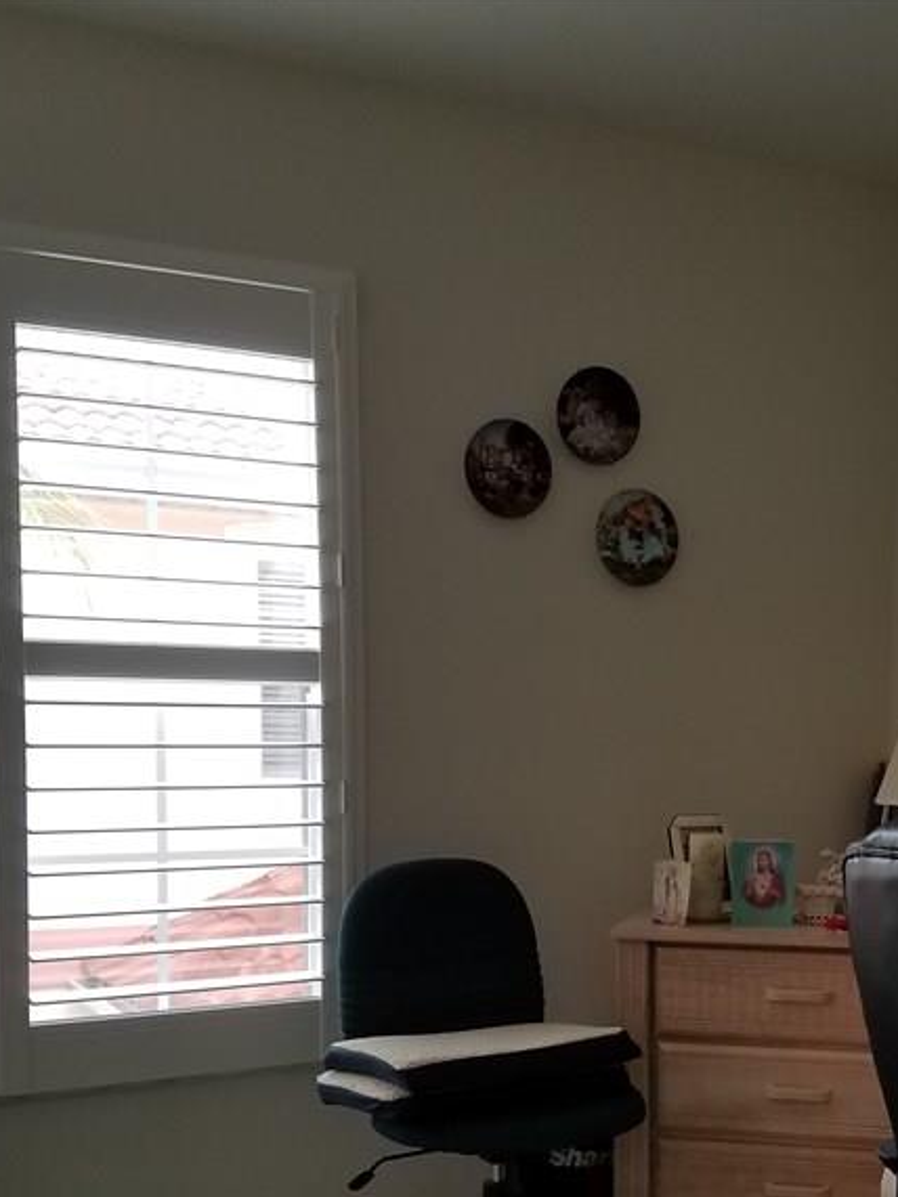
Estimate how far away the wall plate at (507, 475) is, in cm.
350.2
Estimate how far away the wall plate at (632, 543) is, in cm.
367.3
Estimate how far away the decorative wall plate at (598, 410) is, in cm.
371.6
